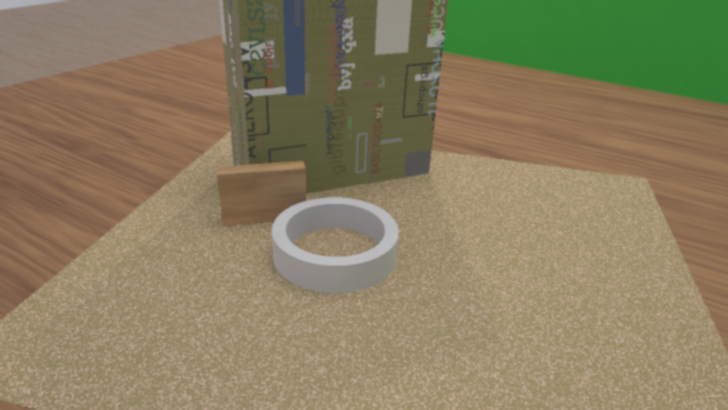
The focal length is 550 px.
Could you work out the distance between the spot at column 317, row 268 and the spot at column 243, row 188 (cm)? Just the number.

10.9

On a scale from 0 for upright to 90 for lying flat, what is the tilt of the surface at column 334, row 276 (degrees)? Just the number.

0

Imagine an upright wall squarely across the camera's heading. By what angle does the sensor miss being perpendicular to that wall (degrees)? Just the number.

60

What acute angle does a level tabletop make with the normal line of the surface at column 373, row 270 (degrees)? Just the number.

0

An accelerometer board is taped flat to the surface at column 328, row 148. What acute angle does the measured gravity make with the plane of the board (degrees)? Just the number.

0

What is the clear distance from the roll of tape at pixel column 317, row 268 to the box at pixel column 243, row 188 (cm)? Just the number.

0.9

